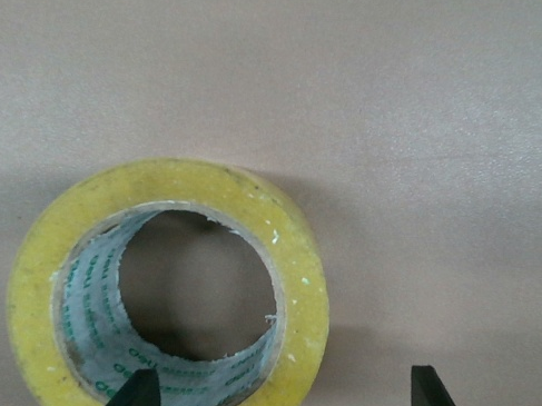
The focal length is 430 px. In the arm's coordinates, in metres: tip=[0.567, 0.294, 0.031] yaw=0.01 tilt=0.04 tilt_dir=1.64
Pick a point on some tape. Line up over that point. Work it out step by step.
Tape: pixel (78, 345)
Spot straight below the gripper: (286, 375)
Gap right in the image ≈ -0.074 m
Gap up in the image ≈ 0.016 m
Image right, in the arm's axes = (cos(yaw), sin(yaw)) = (cos(0.01), sin(0.01)) = (1.000, 0.010)
Image up, in the arm's axes = (-sin(yaw), cos(yaw)) = (-0.010, 1.000)
Move = gap right * image right + gap up * image up = -0.074 * (1.000, 0.010) + 0.016 * (-0.010, 1.000) = (-0.074, 0.015) m
Goal = tip + move = (0.567, 0.294) + (-0.074, 0.015) = (0.493, 0.309) m
Distance to move = sqrt((-0.074)^2 + 0.015^2) = 0.076 m
Lined up before moving (within 0.02 m)? 0.076 >= 0.02, so no
